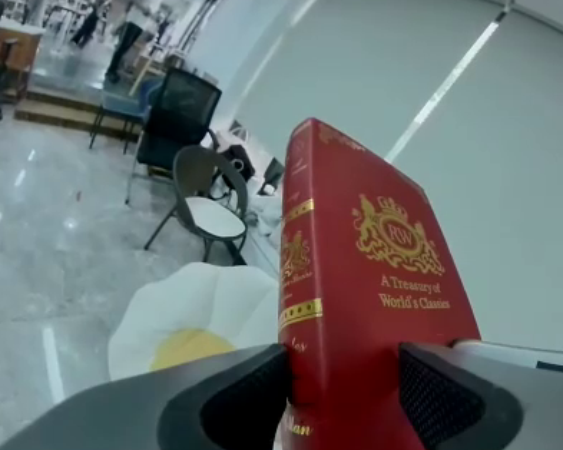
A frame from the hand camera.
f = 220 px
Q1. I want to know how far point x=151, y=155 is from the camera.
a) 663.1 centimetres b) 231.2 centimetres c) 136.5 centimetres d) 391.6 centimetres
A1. c

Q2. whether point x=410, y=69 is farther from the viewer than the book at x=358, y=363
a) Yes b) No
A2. a

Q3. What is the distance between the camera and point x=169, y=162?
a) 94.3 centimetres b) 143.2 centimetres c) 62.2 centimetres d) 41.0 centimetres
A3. b

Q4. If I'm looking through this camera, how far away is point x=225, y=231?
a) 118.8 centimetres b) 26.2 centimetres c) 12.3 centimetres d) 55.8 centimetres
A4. a

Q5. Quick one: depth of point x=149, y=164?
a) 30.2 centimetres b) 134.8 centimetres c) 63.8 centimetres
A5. b

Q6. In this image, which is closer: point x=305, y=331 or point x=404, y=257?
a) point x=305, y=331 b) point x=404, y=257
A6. a

